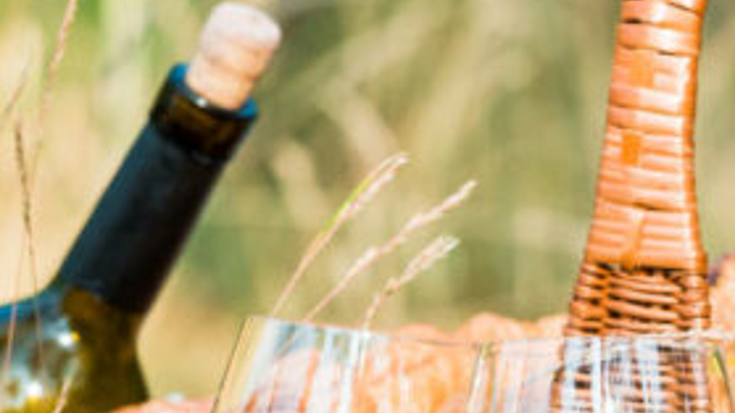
Prompt: The bottle neck width? Tell me briefly.
Response: Close to 30 mm.

Prompt: Before I do anything, I need to know how wide the bottle cork is. Answer in a sentence.
Response: It measures about 23 mm.

Prompt: If I drew a straight line from the wine bottle at (x=40, y=345) to the bottle neck at (x=154, y=198), how long would it be? Tell me briefly.
Response: Roughly 66 mm in a straight line.

Prompt: Work out how far the bottle neck is from the camera's viewpoint. Answer in a sentence.
Response: That's 930 mm.

